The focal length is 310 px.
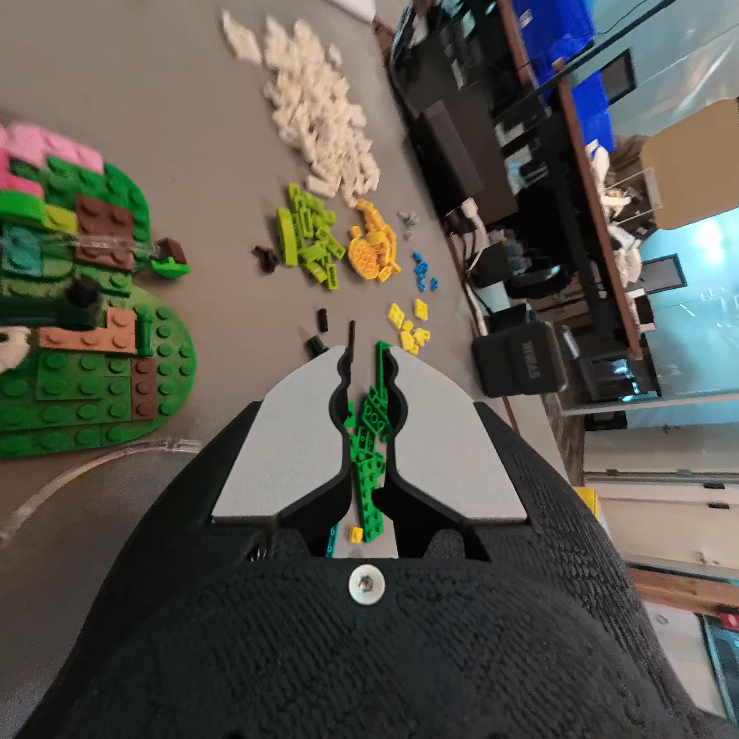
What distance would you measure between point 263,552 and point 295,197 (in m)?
0.203

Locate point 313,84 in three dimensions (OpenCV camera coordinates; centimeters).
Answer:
(-4.2, -21.0, 22.8)

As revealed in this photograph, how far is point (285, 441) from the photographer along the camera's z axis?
0.266 feet

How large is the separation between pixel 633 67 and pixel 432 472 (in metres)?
2.671

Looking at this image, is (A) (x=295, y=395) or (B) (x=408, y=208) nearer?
(A) (x=295, y=395)

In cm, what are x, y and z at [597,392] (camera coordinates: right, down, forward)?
(289.3, 28.6, 393.9)

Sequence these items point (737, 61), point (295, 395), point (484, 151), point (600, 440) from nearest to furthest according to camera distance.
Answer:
point (295, 395), point (484, 151), point (737, 61), point (600, 440)

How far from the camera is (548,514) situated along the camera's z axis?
64mm

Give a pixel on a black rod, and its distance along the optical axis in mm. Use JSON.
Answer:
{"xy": [351, 331], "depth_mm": 219}

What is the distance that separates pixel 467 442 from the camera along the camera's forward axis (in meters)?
0.082

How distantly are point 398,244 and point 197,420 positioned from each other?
23.7 cm

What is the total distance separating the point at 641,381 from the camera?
340.5cm

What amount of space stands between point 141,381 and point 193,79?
0.168 metres

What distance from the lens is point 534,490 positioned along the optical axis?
6.9cm

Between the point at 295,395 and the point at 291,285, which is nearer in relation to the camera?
the point at 295,395

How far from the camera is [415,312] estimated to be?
290 mm

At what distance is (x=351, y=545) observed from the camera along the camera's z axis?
18.4cm

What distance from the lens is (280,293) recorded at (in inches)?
7.19
